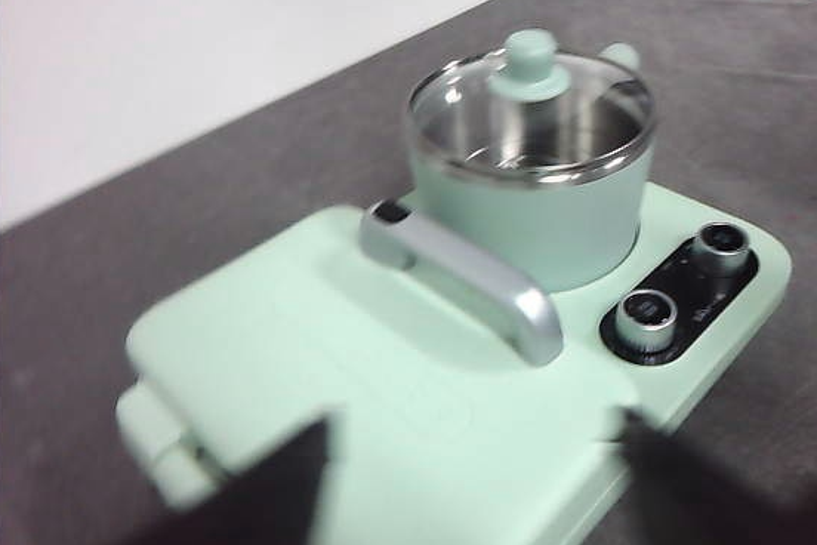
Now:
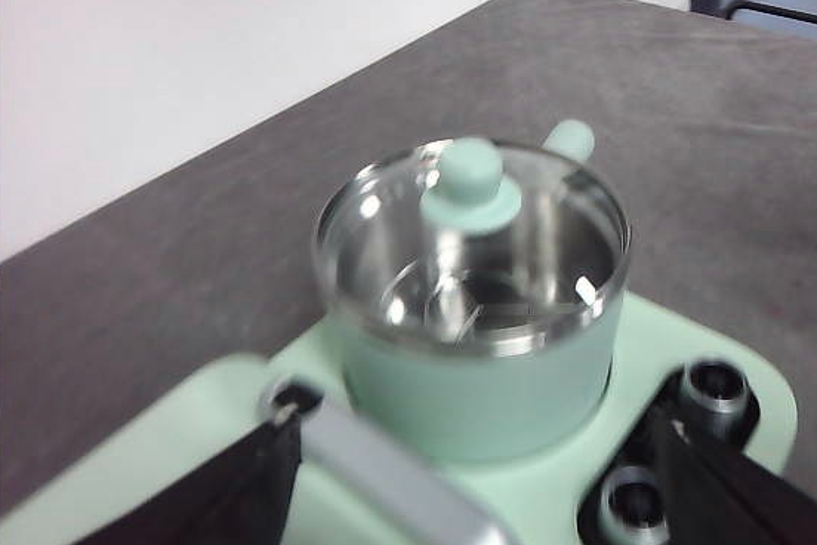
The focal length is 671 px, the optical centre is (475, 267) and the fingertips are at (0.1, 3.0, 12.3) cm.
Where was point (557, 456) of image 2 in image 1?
[588, 286]
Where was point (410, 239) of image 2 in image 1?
[481, 133]
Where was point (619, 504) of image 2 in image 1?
[632, 308]
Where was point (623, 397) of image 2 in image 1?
[645, 254]
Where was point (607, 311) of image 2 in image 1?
[631, 166]
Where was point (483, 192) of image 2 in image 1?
[538, 70]
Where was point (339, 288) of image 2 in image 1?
[427, 139]
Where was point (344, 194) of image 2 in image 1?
[432, 81]
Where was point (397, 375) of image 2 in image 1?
[467, 202]
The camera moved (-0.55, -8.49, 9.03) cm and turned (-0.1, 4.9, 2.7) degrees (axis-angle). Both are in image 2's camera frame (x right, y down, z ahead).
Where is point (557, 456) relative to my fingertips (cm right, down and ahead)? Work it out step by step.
In image 1: (588, 286)
Lens distortion: small
Without the rotation = (588, 286) rotated by (0.1, -4.9, -2.7) degrees = (530, 281)
Parallax in y = 281 − 456 = -175 px
Pixels from centre = 281 − 267 = 14 px
Depth = (focal length × move down − pixels from centre × move ahead) ÷ parallax = (671 × (-8.49) − 14 × 9.03) ÷ (-175) = (-5696.79 − 126.42) ÷ (-175) = -5823.21 ÷ (-175) = 33.3 cm
Right of the camera = (x − centre x) × depth ÷ focal length = (557 − 475) × 33.3 ÷ 671 = 4.1 cm
Down from the camera = (y − centre y) × depth ÷ focal length = (456 − 267) × 33.3 ÷ 671 = 9.4 cm
Offset = (right, down, depth) − fingertips = (4.1, 9.4, 33.3) − (0.1, 3.0, 12.3) = (4.0, 6.4, 21.0) cm
Between the fingers? no
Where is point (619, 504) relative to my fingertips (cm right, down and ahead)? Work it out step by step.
In image 1: (632, 308)
Lens distortion: small
Without the rotation = (632, 308) rotated by (0.1, -4.9, -2.7) degrees = (574, 300)
Parallax in y = 300 − 504 = -204 px
Pixels from centre = 300 − 267 = 33 px
Depth = (focal length × move down − pixels from centre × move ahead) ÷ parallax = (671 × (-8.49) − 33 × 9.03) ÷ (-204) = (-5696.79 − 297.99) ÷ (-204) = -5994.78 ÷ (-204) = 29.4 cm
Right of the camera = (x − centre x) × depth ÷ focal length = (619 − 475) × 29.4 ÷ 671 = 6.3 cm
Down from the camera = (y − centre y) × depth ÷ focal length = (504 − 267) × 29.4 ÷ 671 = 10.4 cm
Offset = (right, down, depth) − fingertips = (6.3, 10.4, 29.4) − (0.1, 3.0, 12.3) = (6.2, 7.4, 17.1) cm
Between the fingers? no
